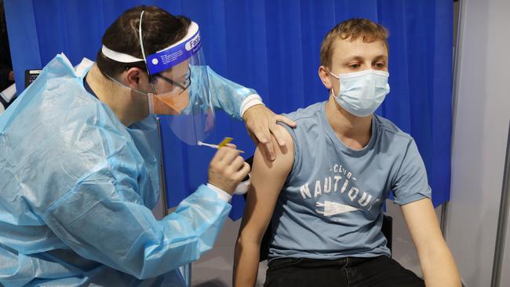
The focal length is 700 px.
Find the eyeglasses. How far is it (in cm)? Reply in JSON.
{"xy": [177, 84], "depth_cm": 146.7}
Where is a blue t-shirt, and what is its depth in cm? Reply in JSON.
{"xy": [343, 190], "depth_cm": 163.8}
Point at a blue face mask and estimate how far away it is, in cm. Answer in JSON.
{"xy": [362, 91], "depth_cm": 158.9}
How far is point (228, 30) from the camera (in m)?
2.148
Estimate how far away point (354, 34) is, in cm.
161.1
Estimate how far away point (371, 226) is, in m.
1.687
